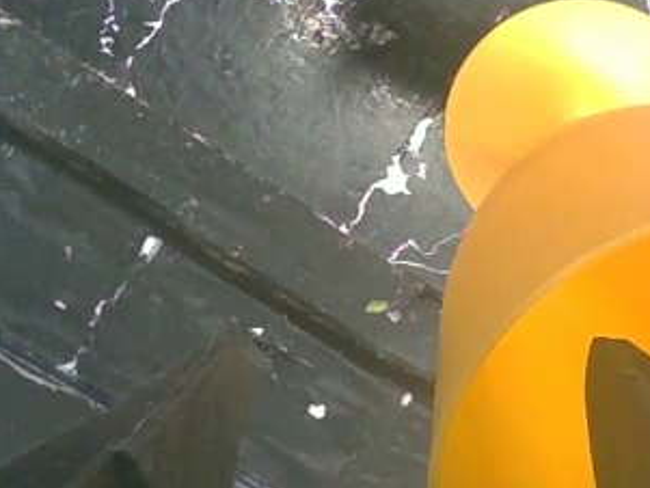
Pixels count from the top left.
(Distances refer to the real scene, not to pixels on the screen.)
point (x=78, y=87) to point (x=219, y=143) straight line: 4.4 centimetres
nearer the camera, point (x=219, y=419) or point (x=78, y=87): point (x=219, y=419)
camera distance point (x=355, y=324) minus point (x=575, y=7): 5.4 centimetres
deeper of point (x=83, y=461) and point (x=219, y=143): point (x=219, y=143)
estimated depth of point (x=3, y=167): 29.7 centimetres
